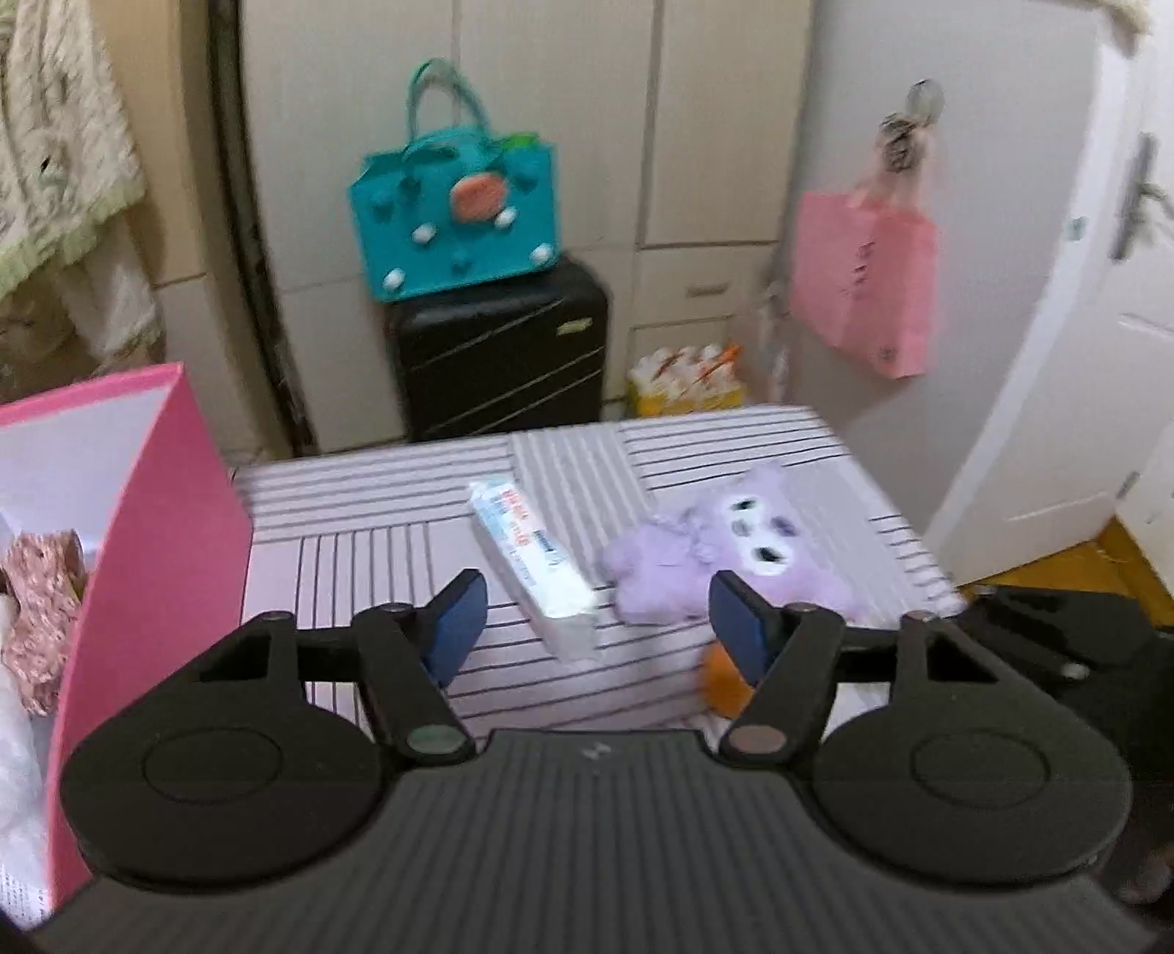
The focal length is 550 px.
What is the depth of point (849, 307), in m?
0.867
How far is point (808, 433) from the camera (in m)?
0.375
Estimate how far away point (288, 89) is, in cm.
61.9
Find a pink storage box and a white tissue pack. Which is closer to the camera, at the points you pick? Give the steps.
Pink storage box: at (158, 544), depth ≈ 15.7 cm
White tissue pack: at (533, 569), depth ≈ 21.9 cm
Compare the depths: 15.7 < 21.9
Closer: pink storage box
